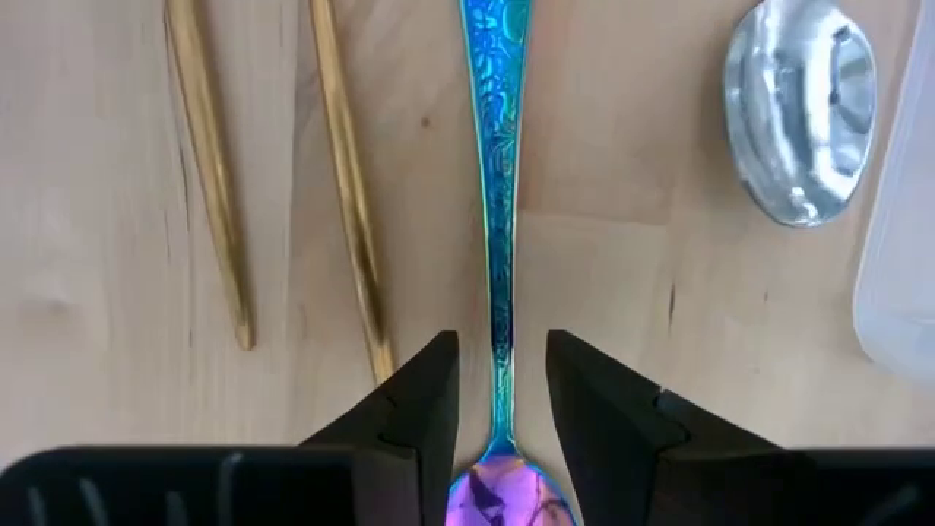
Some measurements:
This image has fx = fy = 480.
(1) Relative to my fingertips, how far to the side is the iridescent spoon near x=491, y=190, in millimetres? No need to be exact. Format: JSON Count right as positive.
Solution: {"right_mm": -5}
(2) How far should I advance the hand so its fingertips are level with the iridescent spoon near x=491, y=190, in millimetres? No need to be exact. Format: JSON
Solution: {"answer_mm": 11}
